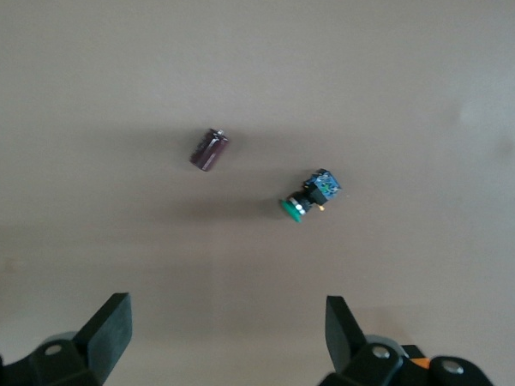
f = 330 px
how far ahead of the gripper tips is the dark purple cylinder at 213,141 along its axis About 273 mm.
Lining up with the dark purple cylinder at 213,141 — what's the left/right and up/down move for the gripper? Left by 37 mm; up by 79 mm.
